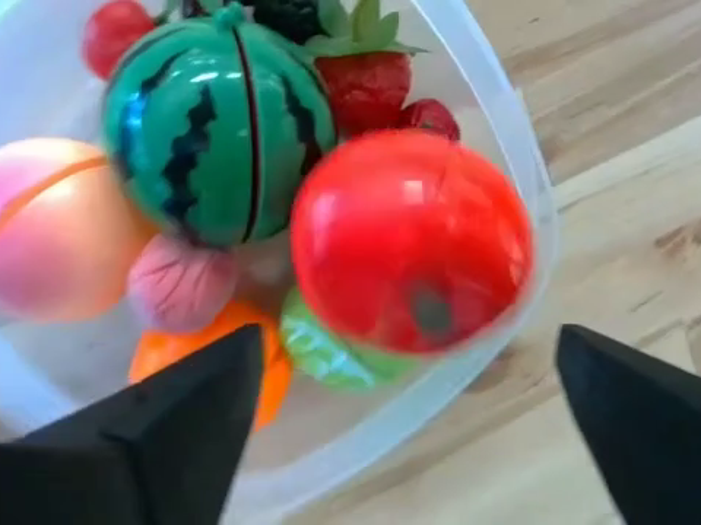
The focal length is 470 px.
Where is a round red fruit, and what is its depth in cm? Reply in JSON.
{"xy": [412, 241], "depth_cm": 9.3}
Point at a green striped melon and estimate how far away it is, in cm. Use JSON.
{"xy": [215, 124], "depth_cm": 10.5}
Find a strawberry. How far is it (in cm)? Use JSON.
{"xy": [368, 80], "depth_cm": 13.0}
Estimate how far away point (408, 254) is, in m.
0.094
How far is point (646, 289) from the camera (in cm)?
21.7
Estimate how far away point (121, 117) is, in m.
0.107
